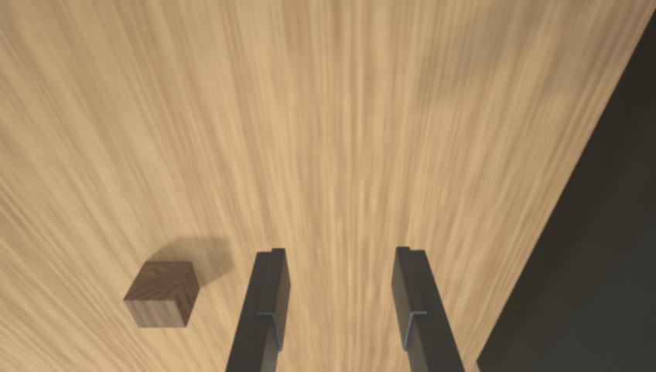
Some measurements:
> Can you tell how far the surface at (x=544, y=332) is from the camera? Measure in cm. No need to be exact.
56 centimetres
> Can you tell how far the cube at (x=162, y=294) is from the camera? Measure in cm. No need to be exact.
21 centimetres
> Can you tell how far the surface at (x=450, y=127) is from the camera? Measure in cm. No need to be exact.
17 centimetres
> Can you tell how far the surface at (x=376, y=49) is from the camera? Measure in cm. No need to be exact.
15 centimetres
